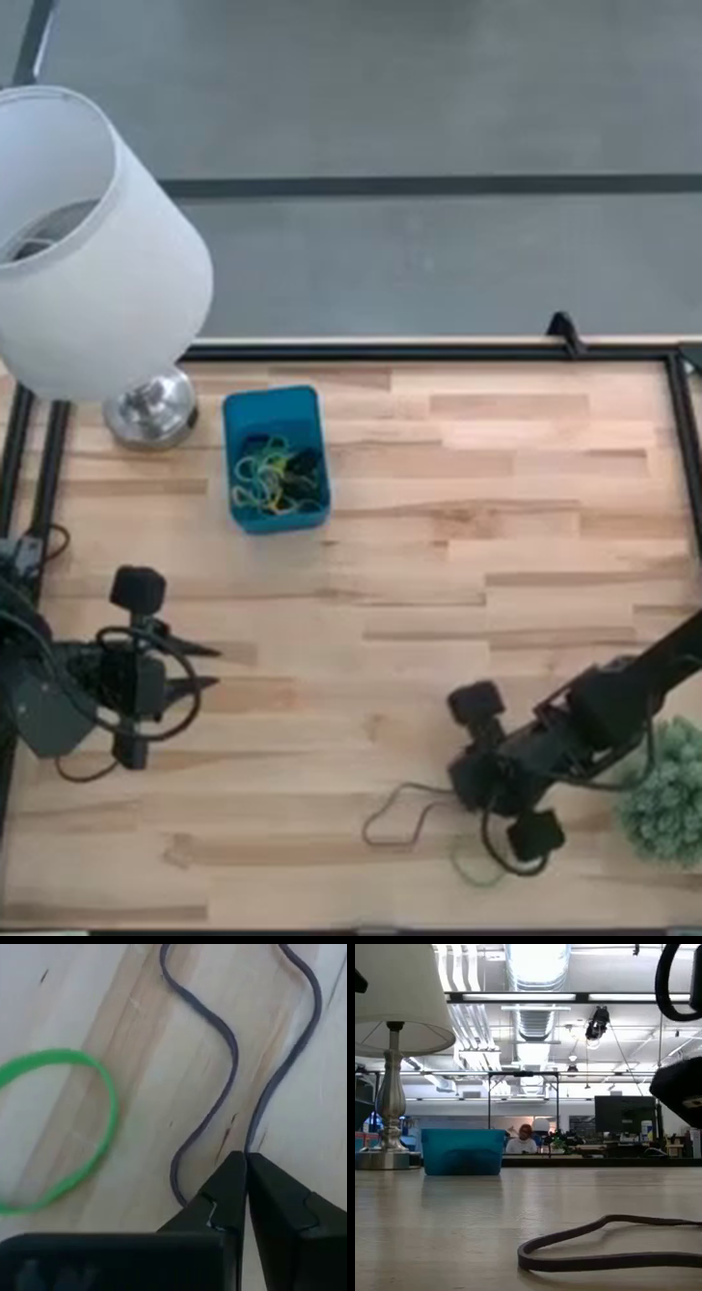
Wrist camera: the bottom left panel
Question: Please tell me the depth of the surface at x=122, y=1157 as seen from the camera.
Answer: 110 millimeters

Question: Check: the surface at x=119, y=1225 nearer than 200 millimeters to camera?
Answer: yep

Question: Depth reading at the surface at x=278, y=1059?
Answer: 108 millimeters

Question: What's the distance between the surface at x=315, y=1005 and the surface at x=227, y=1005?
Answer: 32 millimeters

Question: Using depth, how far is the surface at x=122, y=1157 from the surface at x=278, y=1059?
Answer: 64 millimeters

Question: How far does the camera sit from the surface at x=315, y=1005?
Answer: 108 millimeters

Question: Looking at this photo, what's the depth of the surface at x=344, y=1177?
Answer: 98 millimeters

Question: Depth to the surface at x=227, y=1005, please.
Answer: 114 millimeters

